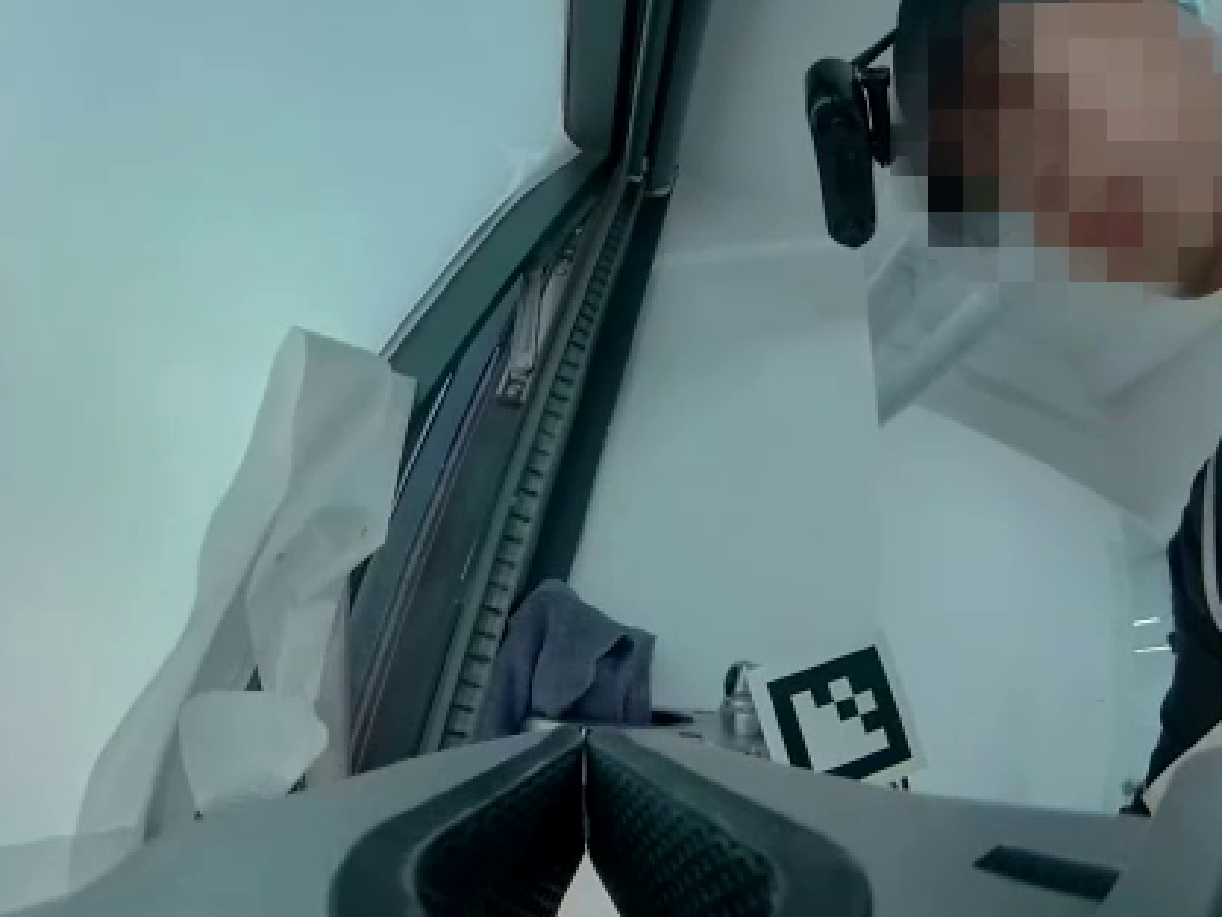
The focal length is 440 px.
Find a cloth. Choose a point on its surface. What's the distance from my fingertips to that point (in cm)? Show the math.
Where the fingertips would meet: pixel (608, 716), depth ~ 11.0 cm
Cloth: pixel (574, 651), depth ~ 25.0 cm
Ahead = object depth - fingertip depth = 25.0 - 11.0 = 14.0 cm
Right of the fingertips ~ -1.0 cm
Down from the fingertips ~ 2.7 cm
Straight-line distance = sqrt(ahead**2 + right**2 + down**2) = sqrt(14.0**2 + (-1.0)**2 + 2.7**2) = 14.3 cm
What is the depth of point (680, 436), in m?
0.36
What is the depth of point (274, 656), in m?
0.21
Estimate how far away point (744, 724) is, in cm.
18.2
